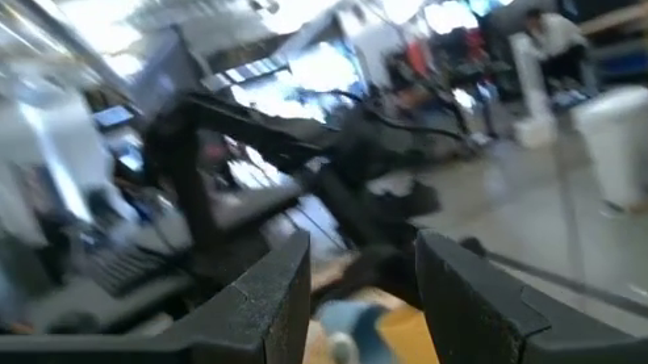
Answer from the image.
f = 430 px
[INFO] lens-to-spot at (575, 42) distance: 14 ft.
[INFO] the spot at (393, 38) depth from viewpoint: 16 ft.
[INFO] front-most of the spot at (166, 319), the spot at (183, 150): The spot at (183, 150).
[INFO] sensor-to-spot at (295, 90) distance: 17 ft.
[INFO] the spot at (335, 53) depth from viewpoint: 17 ft.
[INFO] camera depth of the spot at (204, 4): 16 ft.
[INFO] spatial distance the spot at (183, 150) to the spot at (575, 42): 15 ft.
